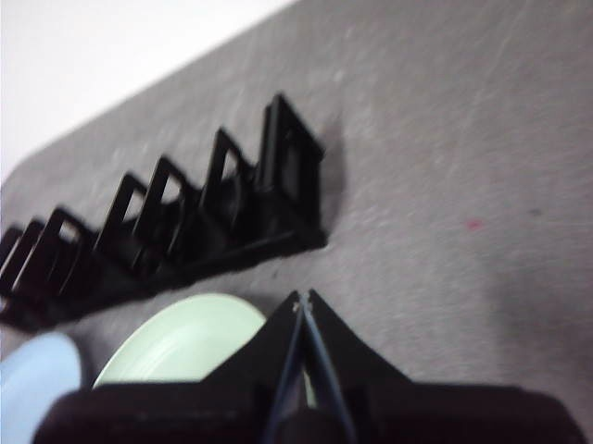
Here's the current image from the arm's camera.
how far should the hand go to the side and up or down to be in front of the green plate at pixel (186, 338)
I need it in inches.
left: 3.8 inches, down: 5.7 inches
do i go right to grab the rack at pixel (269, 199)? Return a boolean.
false
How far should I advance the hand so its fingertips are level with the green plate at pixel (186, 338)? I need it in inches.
6.9 inches
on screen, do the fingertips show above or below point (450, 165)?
below
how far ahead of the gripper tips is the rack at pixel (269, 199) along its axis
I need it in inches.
6.6 inches
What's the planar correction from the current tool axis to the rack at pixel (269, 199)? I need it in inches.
left: 1.0 inches, down: 0.8 inches
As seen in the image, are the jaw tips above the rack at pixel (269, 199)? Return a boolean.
false
